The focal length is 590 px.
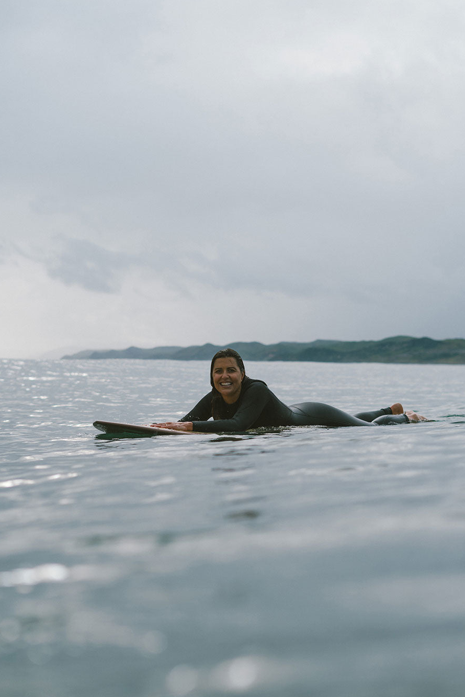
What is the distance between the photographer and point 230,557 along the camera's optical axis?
367 cm

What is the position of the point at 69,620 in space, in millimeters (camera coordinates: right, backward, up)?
(-785, -2829, -1311)

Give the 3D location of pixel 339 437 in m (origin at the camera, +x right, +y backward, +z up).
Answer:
(1.86, -10.37, -1.56)

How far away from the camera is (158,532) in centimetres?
432

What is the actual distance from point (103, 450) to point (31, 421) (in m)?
6.70

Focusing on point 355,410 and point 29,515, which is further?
point 355,410

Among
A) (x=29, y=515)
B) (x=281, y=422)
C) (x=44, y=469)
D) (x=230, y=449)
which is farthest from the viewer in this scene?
(x=281, y=422)

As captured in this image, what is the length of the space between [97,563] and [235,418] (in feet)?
22.6

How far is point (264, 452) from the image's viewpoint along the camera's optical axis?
8463 mm

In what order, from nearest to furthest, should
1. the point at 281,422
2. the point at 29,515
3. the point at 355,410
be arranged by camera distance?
the point at 29,515, the point at 281,422, the point at 355,410

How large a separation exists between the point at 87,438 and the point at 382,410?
6.89 meters

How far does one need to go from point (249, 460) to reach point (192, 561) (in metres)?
4.12

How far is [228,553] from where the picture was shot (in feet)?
12.3

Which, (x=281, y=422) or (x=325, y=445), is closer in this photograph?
(x=325, y=445)

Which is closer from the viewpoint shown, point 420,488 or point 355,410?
point 420,488

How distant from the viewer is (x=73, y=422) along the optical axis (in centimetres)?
1500

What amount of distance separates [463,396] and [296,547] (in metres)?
26.4

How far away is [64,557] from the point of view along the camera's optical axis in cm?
382

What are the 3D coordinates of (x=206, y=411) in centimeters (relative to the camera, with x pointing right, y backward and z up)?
(-51, -1159, -124)

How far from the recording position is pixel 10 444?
10.2 m

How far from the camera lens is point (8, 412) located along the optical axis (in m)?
17.7

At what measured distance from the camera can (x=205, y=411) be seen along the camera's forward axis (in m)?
11.6

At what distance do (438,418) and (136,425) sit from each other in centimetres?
812
